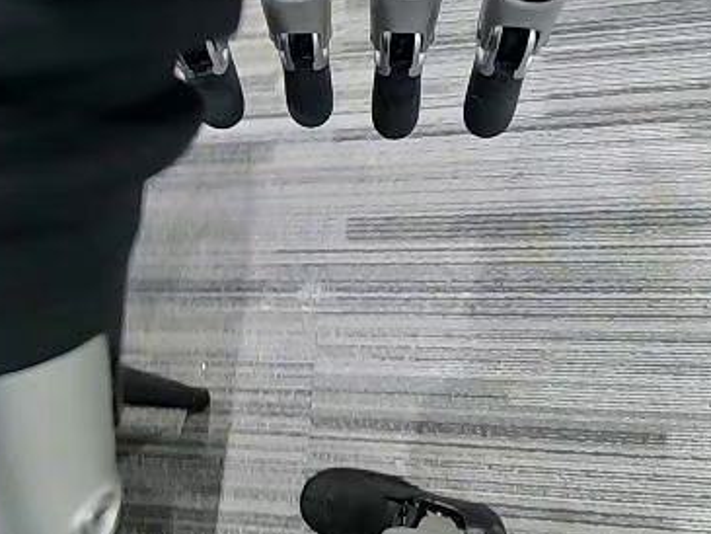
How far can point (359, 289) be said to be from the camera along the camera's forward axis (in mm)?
650

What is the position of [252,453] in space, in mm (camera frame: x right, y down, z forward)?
(-105, 188, 616)

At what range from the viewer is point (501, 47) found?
14.6cm

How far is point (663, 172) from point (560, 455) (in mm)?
304

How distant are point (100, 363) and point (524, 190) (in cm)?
61.3

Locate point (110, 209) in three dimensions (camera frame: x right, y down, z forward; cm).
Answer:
(-2.9, -0.7, 7.1)

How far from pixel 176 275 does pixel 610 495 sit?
1.629 feet

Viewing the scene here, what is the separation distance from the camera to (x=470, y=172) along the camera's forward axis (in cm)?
66.6

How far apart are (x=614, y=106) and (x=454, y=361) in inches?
12.77

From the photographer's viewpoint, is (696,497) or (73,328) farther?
(696,497)

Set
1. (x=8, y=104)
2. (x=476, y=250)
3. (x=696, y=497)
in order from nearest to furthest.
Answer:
(x=8, y=104), (x=696, y=497), (x=476, y=250)

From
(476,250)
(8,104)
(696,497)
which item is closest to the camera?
(8,104)

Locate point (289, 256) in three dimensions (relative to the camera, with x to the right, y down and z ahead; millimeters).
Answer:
(-75, -12, 678)

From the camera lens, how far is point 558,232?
0.628 metres

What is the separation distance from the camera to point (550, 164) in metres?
0.652

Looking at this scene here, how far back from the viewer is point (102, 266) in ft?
0.247

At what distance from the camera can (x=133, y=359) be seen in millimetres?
672

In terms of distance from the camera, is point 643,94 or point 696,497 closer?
point 696,497

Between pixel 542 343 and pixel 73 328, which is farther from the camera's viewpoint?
pixel 542 343

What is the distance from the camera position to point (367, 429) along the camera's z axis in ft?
1.975

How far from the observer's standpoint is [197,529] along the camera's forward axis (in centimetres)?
60.1

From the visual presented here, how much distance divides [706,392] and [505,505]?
0.686 feet

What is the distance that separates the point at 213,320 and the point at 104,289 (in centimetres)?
60.9
